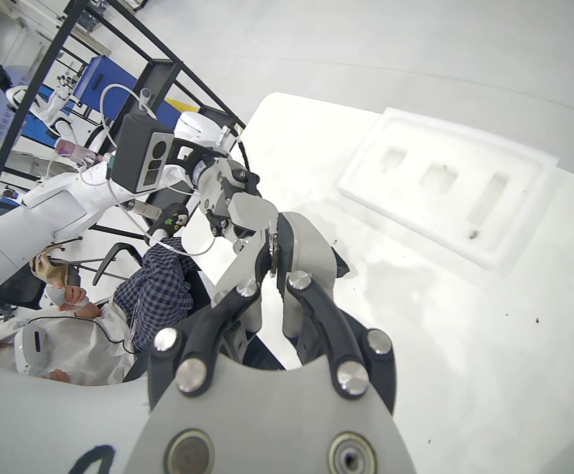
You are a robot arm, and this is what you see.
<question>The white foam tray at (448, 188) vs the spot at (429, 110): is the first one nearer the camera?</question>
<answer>Yep</answer>
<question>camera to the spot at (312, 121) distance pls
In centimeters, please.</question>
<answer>~58.0 centimeters</answer>
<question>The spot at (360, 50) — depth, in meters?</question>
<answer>~1.270 meters</answer>
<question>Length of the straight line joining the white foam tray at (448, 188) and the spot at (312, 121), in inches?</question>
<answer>~14.7 inches</answer>
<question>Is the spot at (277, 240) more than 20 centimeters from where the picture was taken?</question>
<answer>Nope</answer>
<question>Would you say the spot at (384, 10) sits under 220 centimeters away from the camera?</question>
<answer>Yep</answer>
